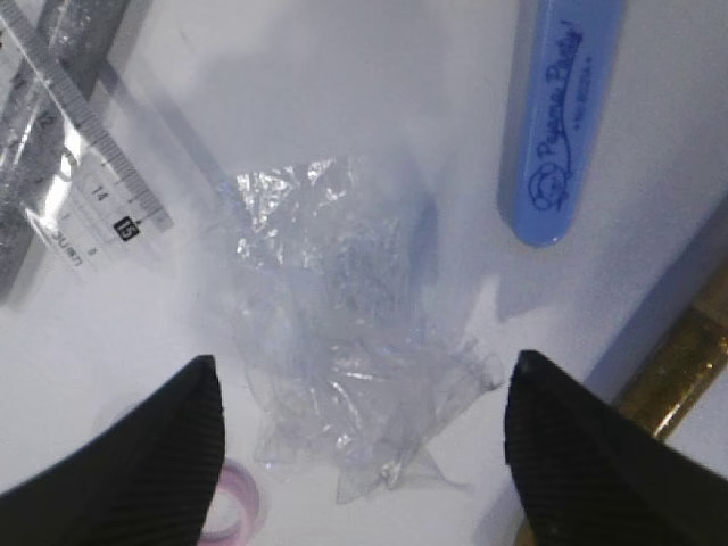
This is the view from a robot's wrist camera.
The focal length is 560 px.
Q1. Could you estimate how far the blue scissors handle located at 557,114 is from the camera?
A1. The depth is 13.0cm.

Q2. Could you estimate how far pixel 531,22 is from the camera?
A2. The depth is 13.0cm.

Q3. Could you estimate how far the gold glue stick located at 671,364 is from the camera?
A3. The depth is 14.3cm.

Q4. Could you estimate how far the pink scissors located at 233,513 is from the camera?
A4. The depth is 17.5cm.

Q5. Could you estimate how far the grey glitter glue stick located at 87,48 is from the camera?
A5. The depth is 13.1cm.

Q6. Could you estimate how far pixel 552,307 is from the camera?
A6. The depth is 15.0cm.

